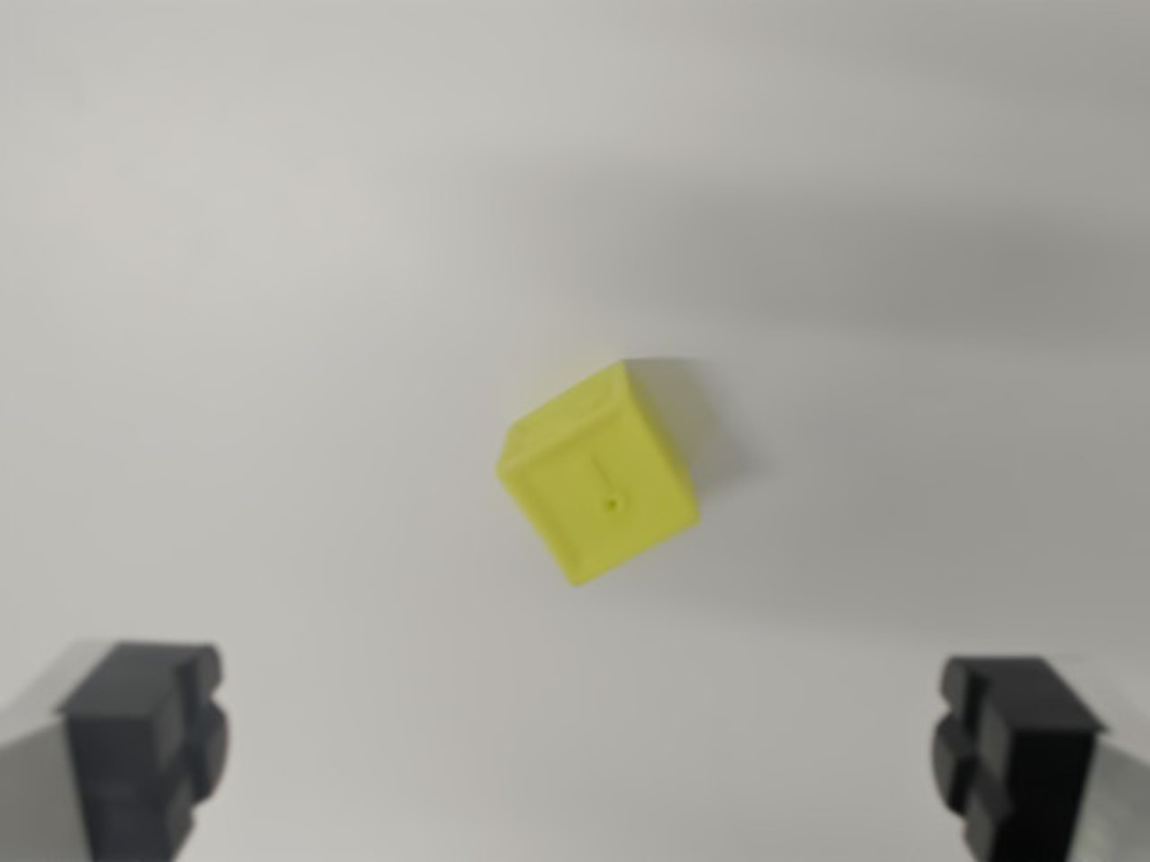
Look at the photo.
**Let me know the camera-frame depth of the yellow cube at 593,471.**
About 313 mm.

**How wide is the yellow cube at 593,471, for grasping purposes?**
About 56 mm.

